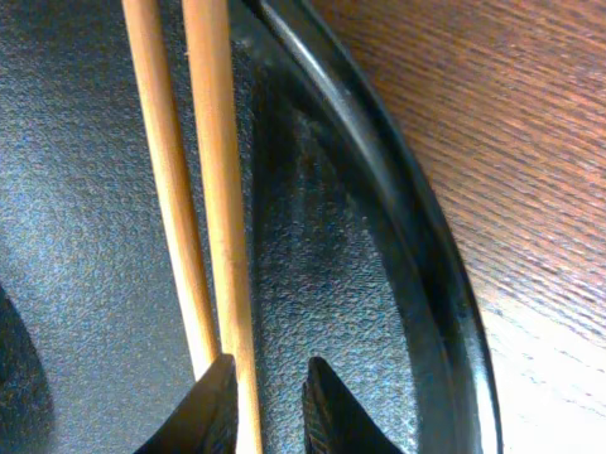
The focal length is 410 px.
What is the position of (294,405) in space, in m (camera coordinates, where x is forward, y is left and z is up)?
(0.122, 0.003, -0.053)

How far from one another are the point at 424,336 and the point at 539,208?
0.133 feet

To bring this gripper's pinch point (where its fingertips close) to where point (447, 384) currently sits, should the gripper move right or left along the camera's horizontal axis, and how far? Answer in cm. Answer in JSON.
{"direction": "right", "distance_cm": 4.5}

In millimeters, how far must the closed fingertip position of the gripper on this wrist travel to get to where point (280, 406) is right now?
34

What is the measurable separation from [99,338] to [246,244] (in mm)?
64

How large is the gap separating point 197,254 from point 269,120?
40 mm

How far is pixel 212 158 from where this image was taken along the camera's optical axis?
0.094 metres

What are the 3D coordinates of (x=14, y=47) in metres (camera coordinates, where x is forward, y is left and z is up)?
(0.104, 0.078, 0.049)

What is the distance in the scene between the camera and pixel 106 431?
0.141 metres

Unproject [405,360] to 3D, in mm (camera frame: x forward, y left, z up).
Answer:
(111, -27, -35)

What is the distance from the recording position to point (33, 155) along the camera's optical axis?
0.113 m

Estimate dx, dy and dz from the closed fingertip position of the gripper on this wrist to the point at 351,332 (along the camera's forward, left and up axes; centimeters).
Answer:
(1.6, -2.1, 0.6)

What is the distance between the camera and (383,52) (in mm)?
94

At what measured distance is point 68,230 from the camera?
119mm

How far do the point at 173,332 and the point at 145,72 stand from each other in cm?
7.5

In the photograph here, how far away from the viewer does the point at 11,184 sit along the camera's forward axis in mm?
117

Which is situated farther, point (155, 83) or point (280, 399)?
point (280, 399)

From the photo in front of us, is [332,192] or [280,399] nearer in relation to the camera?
[332,192]

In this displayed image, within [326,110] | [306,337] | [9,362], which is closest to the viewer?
[326,110]

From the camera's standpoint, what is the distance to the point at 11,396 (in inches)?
5.70

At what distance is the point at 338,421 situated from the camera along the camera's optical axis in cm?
6.4

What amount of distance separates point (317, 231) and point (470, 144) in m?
0.041

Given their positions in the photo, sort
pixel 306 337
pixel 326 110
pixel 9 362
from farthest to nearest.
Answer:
pixel 9 362 → pixel 306 337 → pixel 326 110

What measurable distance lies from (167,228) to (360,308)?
2.18 inches

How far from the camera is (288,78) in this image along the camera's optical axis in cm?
9.3

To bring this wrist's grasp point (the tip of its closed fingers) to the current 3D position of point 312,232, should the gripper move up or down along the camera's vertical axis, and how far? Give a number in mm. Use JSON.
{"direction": "up", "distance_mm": 33}

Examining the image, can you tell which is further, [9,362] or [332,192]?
[9,362]
